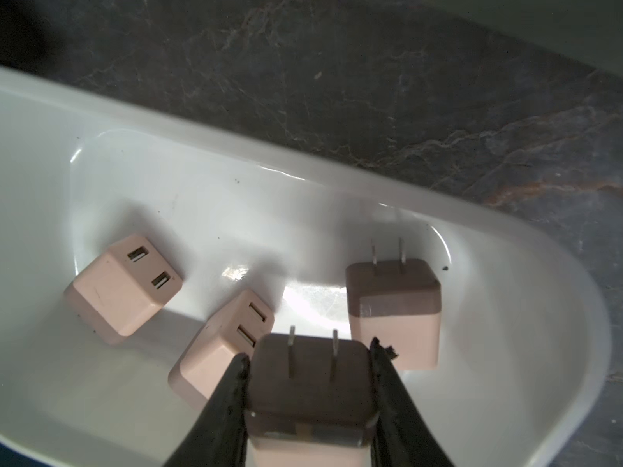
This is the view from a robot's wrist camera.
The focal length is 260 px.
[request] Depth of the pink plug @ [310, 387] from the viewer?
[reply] 76 mm
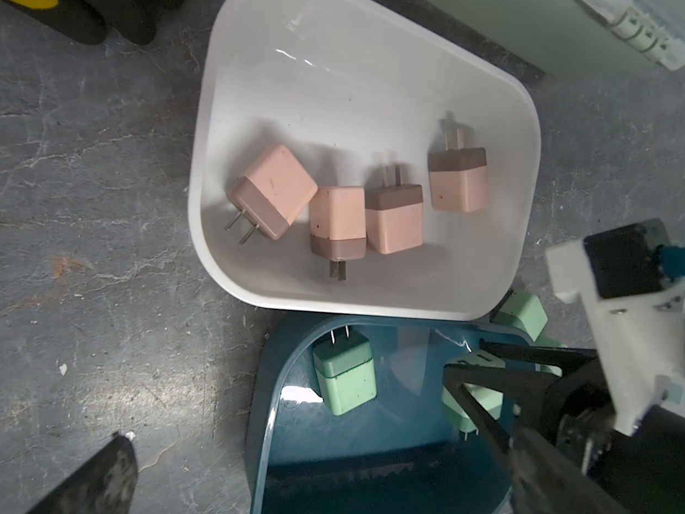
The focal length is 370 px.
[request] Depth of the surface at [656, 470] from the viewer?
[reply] 182 mm
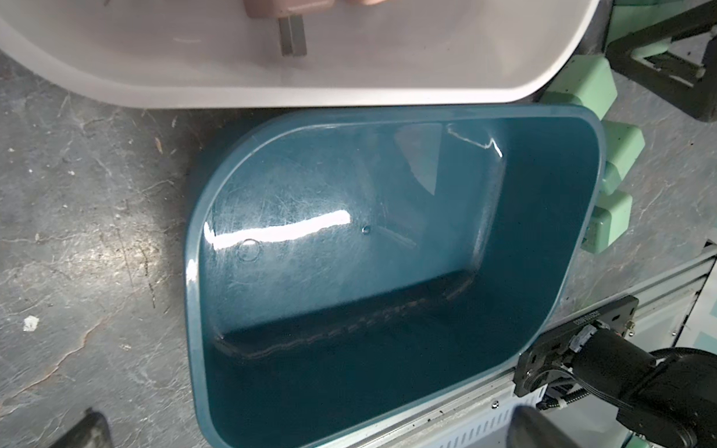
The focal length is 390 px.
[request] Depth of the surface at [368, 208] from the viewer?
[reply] 249 mm
